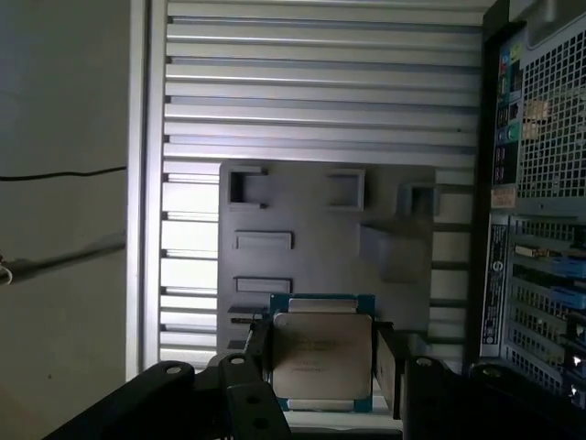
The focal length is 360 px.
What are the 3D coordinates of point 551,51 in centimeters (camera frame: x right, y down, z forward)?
(19.3, -13.0, 26.9)

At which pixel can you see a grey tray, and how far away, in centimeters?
(320,197), 36.5 centimeters

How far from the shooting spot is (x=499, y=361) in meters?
0.353

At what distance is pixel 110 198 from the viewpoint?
1.214 meters

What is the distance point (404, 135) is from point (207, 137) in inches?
7.88

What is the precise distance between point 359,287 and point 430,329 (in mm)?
89

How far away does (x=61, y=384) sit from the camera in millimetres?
1256

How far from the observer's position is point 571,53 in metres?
0.251

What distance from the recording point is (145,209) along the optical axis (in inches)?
14.94

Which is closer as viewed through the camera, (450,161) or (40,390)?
(450,161)

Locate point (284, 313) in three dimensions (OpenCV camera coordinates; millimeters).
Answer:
(-4, 38, 156)

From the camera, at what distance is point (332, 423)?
0.392m

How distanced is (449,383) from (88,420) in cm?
9.4

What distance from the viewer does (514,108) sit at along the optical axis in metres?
0.314

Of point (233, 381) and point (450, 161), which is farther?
point (450, 161)

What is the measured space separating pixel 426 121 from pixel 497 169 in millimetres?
82

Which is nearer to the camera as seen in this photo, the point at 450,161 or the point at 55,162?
the point at 450,161

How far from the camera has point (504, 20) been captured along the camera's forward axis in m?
0.309
